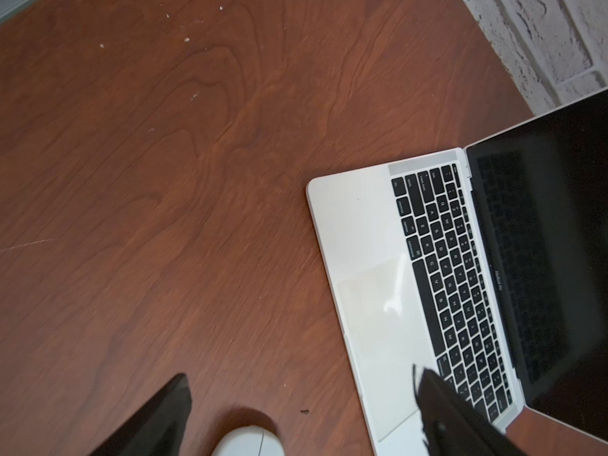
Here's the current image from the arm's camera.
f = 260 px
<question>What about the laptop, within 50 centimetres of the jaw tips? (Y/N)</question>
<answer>Y</answer>
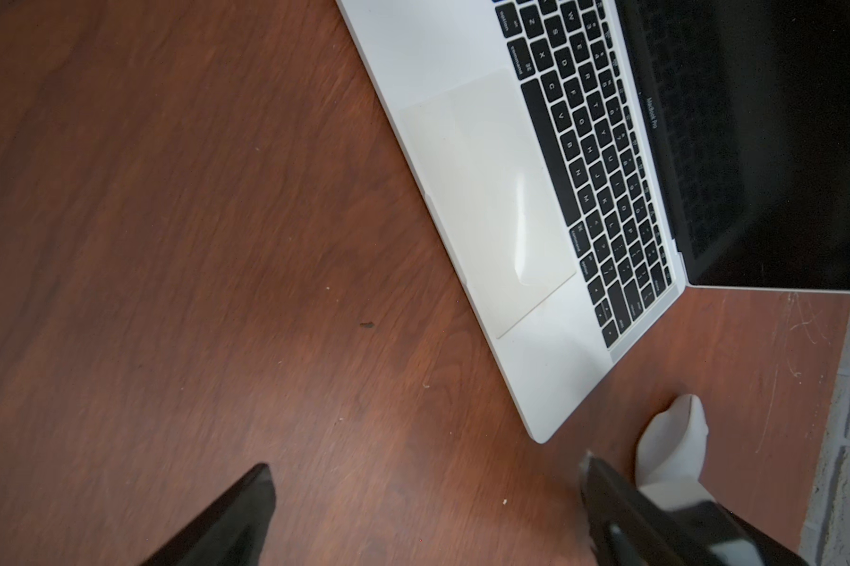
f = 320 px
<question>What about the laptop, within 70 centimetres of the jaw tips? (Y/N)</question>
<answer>Y</answer>
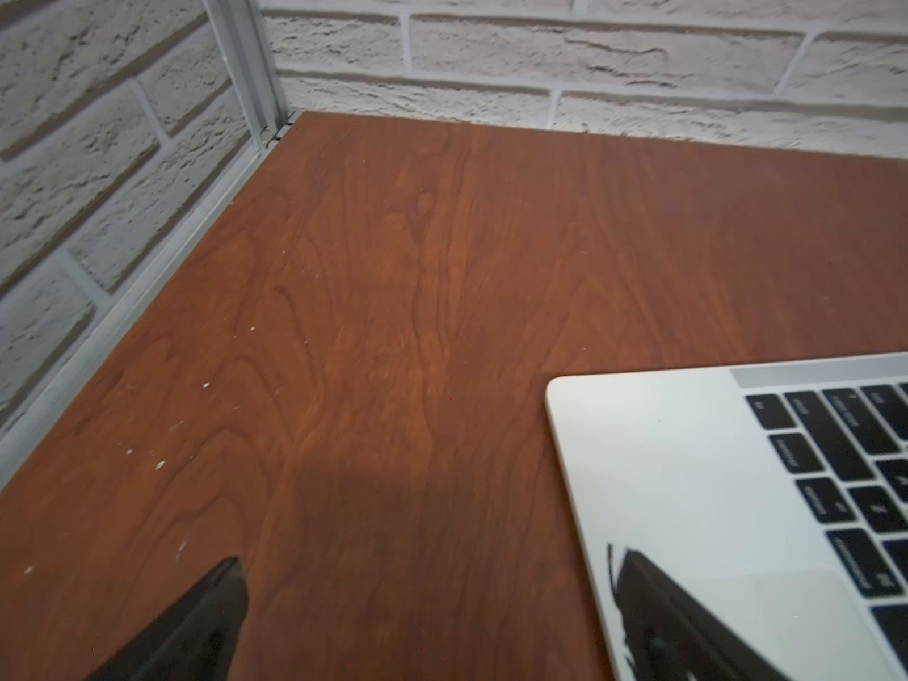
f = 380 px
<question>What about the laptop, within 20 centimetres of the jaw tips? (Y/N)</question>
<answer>Y</answer>
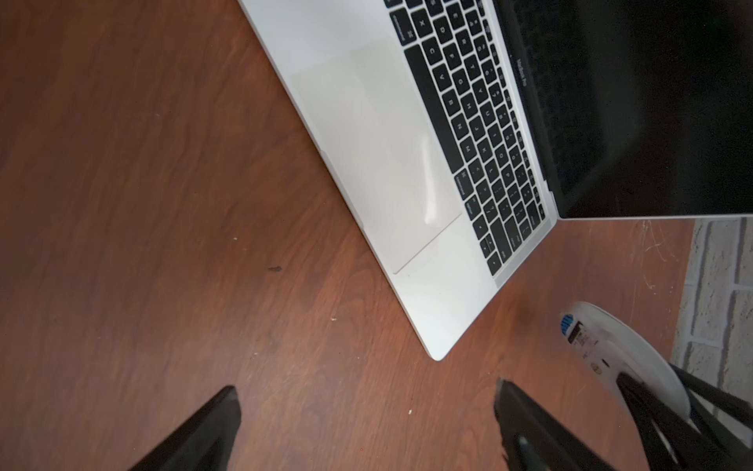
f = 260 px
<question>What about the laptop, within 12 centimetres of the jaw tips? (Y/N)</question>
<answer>N</answer>
